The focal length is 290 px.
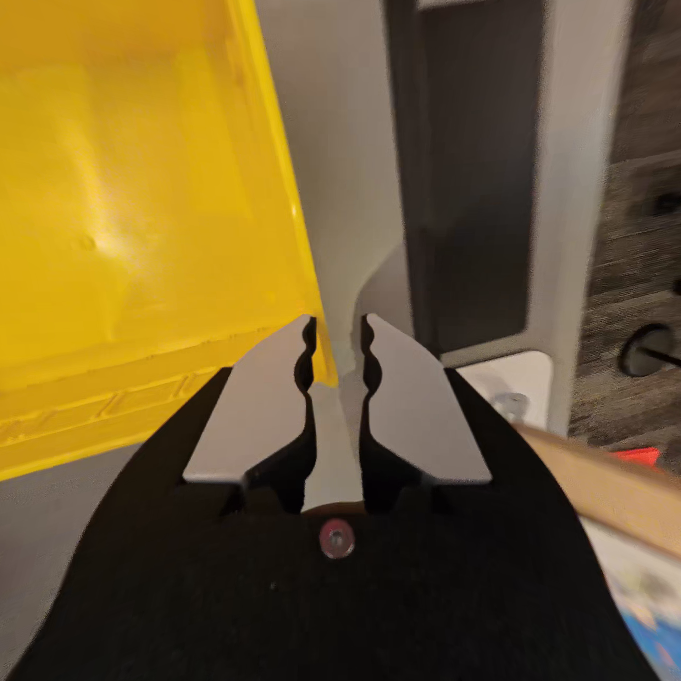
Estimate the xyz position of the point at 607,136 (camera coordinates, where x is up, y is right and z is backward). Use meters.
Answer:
(0.169, 0.221, -0.237)

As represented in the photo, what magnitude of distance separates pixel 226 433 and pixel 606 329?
5.150 feet

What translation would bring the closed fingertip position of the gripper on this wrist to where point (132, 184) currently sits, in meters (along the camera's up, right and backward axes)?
(0.096, -0.140, -0.051)

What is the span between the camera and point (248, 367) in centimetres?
9.4

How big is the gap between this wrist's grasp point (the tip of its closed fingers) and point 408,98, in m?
0.181

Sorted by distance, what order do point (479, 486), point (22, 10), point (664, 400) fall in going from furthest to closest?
point (664, 400) → point (22, 10) → point (479, 486)

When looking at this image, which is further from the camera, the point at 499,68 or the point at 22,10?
the point at 499,68

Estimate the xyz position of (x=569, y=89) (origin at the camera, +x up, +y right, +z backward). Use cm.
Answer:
(19.3, 17.5, -21.9)

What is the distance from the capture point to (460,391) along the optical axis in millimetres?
85

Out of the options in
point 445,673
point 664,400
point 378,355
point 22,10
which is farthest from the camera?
point 664,400

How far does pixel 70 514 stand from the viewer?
0.275 m

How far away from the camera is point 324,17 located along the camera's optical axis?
181 mm

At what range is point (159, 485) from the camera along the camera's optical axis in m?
0.060

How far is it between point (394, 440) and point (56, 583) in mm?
451

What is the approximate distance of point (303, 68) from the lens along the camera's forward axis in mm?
188

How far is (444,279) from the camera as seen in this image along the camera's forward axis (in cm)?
25.9

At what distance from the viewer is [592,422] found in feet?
4.414

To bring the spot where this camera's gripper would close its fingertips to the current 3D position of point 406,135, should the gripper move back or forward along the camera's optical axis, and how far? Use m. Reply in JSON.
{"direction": "forward", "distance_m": 0.069}

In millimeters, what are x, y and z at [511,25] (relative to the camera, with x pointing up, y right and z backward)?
(219, 119, -199)

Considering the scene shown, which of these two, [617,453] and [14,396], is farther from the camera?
[617,453]

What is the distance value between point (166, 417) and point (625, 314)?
5.294 feet

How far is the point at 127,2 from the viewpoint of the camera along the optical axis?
13.9cm

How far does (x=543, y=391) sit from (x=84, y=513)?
49.1cm

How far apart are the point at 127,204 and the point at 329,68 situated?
16.5cm

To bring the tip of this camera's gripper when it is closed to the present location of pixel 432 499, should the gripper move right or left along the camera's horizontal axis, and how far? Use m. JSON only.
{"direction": "right", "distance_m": 0.021}

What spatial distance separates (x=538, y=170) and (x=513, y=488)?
0.913ft

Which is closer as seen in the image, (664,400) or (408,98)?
(408,98)
